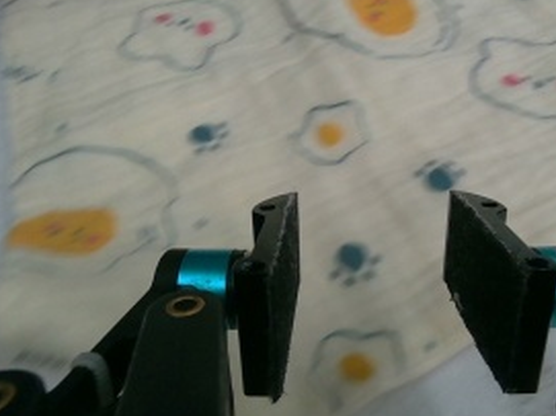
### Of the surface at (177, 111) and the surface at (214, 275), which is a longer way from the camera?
The surface at (177, 111).

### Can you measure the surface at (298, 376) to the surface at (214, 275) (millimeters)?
74 mm.

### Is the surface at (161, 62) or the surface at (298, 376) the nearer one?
The surface at (298, 376).

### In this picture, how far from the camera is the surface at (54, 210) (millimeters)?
184 mm.

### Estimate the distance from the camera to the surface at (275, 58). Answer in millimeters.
210 mm.

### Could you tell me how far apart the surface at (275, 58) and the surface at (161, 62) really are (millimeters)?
55 mm.

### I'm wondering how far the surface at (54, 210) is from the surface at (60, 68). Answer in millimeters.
82 mm.

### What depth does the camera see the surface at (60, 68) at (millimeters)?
226 mm.

